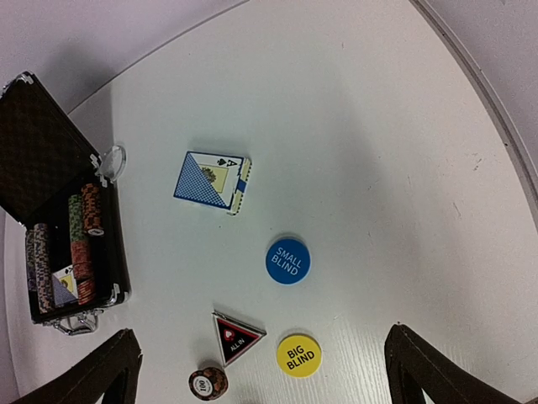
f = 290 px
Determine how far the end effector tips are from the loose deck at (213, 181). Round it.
around 0.27 m
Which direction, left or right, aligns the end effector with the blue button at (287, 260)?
right
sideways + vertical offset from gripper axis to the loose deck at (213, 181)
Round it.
left by 0.06 m, down by 0.04 m
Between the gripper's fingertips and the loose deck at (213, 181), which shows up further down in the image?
the gripper's fingertips
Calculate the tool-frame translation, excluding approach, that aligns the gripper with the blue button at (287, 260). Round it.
right by 0.03 m, down by 0.11 m
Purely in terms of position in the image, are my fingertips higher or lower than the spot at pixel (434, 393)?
higher
